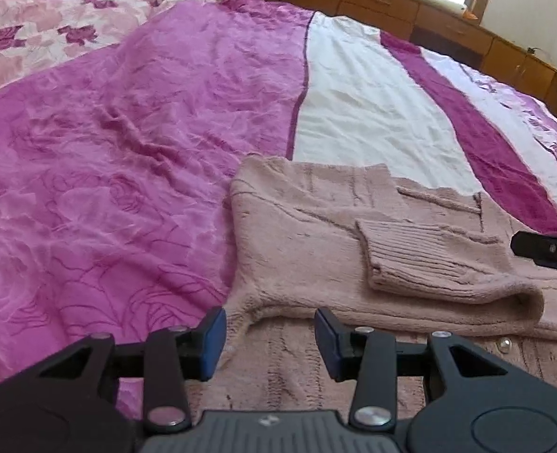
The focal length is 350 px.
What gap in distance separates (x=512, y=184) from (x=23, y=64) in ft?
2.610

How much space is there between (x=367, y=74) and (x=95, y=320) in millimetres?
727

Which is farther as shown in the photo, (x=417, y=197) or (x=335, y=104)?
(x=335, y=104)

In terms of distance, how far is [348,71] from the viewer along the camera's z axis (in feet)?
2.262

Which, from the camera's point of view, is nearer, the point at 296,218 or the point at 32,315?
the point at 32,315

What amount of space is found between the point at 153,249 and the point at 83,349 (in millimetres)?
154

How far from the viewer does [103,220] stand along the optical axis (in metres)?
0.241

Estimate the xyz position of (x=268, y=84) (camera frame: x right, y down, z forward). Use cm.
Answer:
(-1.4, -21.9, 51.6)

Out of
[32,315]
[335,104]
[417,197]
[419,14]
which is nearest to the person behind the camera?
[32,315]

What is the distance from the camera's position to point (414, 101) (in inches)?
25.51

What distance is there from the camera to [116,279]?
7.94 inches

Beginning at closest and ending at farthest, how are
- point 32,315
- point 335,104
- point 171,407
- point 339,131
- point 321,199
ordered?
point 171,407, point 32,315, point 321,199, point 339,131, point 335,104

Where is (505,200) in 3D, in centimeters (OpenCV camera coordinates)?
(34.1, -4.0, 44.9)

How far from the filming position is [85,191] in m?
0.261

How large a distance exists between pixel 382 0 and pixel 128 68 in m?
2.152

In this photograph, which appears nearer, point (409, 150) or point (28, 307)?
point (28, 307)

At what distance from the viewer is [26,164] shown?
269mm

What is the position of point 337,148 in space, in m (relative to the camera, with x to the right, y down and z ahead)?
(0.074, -0.097, 0.431)

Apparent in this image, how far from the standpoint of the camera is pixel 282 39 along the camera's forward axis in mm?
807

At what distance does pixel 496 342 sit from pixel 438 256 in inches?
3.52

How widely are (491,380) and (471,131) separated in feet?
2.276

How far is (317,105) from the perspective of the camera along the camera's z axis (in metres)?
0.503

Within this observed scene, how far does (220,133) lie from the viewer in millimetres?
392
